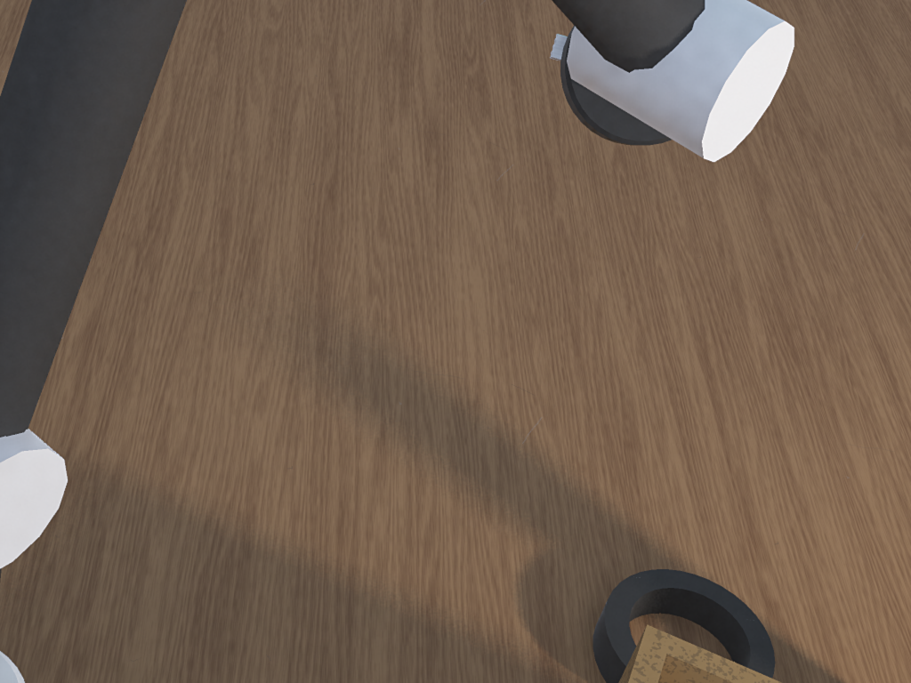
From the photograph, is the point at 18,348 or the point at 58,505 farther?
the point at 58,505

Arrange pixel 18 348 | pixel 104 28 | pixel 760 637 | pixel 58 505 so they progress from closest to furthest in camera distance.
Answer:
pixel 104 28, pixel 18 348, pixel 58 505, pixel 760 637

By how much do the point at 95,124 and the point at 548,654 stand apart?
47.4 cm

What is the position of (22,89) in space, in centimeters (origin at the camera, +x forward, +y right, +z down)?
(55.6, -15.8, -9.2)

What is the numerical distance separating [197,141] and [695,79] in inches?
26.85

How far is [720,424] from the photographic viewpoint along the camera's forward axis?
1.116m

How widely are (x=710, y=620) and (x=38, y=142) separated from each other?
0.554 m

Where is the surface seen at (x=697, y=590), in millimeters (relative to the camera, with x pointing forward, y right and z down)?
(940, 149, 154)

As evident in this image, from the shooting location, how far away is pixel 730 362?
3.874ft

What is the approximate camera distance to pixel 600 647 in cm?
90.1

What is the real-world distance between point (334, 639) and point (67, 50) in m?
0.433

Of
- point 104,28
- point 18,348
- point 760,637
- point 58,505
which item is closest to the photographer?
point 104,28

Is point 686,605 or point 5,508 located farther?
point 686,605

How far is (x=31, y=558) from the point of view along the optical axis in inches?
33.99

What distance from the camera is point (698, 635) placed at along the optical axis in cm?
94.5

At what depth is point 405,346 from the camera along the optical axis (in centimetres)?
109.7

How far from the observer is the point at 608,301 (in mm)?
1204

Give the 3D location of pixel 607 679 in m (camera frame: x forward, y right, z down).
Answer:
(0.895, 0.089, 0.199)

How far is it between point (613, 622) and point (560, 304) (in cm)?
34.5

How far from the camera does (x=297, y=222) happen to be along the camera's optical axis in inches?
46.61

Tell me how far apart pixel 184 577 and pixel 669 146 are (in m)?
0.729

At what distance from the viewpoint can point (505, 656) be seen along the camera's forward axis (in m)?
0.893
